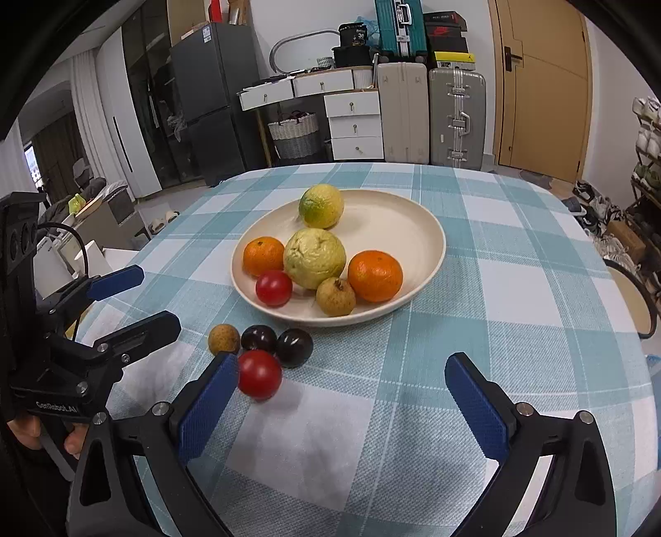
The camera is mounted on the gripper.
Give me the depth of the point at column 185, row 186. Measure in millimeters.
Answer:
2182 mm
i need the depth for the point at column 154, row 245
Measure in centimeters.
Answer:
34.6 cm
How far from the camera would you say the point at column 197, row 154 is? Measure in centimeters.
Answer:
175.0 cm
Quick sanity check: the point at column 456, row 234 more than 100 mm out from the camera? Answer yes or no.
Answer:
yes
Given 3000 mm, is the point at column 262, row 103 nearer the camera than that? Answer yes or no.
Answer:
yes
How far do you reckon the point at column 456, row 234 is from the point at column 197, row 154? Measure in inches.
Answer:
91.8 in
